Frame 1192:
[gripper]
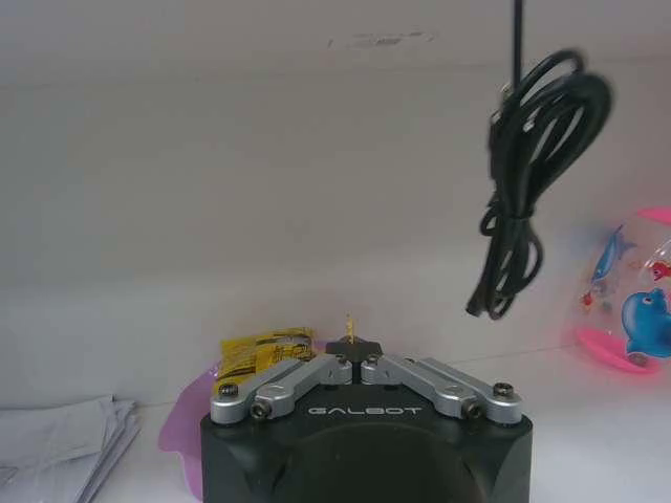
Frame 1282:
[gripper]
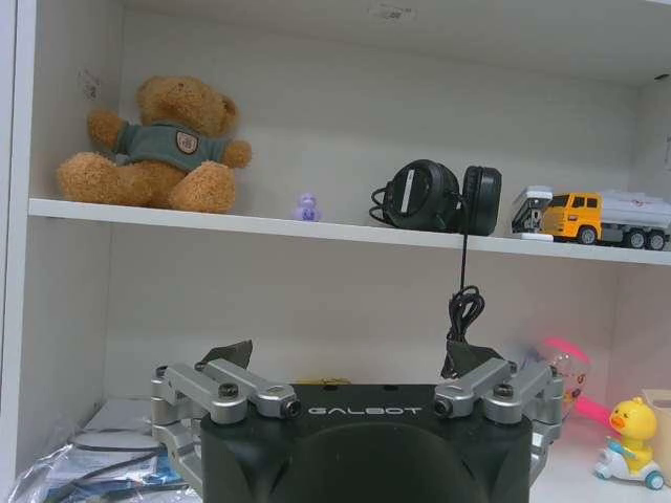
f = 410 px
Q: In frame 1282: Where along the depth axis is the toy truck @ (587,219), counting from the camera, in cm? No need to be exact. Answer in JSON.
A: {"answer_cm": 65}
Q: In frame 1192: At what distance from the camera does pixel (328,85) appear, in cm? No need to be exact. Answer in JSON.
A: {"answer_cm": 42}
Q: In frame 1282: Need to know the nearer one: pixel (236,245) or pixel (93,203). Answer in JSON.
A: {"answer": "pixel (93,203)"}
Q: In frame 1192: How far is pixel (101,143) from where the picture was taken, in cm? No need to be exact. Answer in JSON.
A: {"answer_cm": 40}
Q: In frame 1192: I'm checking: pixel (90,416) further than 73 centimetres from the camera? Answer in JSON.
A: {"answer": false}
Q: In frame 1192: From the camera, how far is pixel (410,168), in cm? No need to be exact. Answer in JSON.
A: {"answer_cm": 45}
